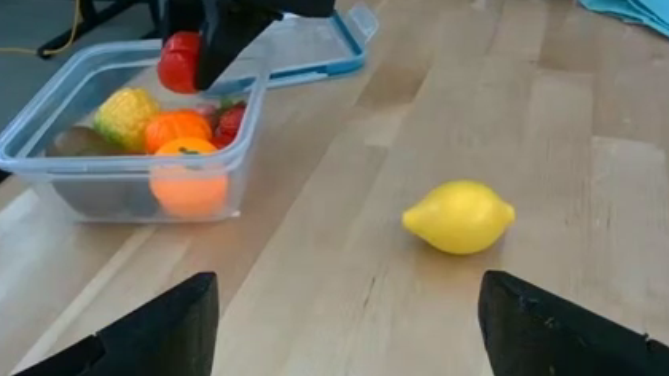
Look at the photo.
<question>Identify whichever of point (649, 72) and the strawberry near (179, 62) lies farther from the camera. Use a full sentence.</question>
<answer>Checking point (649, 72) against the strawberry near (179, 62), the farther from the camera turns out to be point (649, 72).</answer>
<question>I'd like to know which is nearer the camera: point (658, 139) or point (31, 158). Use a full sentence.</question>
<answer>Between point (658, 139) and point (31, 158), the one closer to the camera is point (31, 158).</answer>
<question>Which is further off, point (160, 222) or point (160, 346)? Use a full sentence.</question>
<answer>Measured from the camera, the farther of point (160, 222) and point (160, 346) is point (160, 222).</answer>
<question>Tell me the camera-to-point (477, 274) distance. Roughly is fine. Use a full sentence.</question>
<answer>The camera is separated from point (477, 274) by 12 in.</answer>
